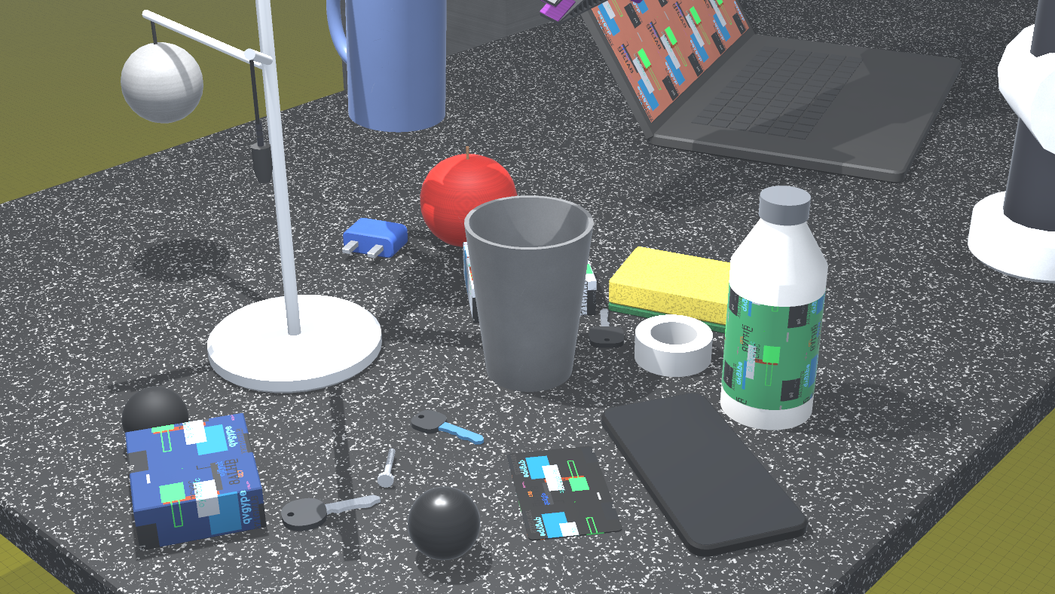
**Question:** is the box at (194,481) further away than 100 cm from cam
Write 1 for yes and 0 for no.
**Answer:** 0

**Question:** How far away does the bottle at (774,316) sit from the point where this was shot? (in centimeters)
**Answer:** The z-distance from the camera to the bottle at (774,316) is 82.2 cm.

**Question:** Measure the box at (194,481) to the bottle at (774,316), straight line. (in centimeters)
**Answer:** Going straight from the box at (194,481) to the bottle at (774,316) covers 35.4 cm.

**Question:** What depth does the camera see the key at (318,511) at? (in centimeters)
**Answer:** The scene depth at the key at (318,511) is 78.0 cm.

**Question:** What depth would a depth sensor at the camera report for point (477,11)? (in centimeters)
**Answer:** Seen from the camera, point (477,11) lies at a depth of 287.0 cm.

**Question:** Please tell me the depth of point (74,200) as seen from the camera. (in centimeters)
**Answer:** From the viewpoint of this photo, point (74,200) is 118.1 cm away.

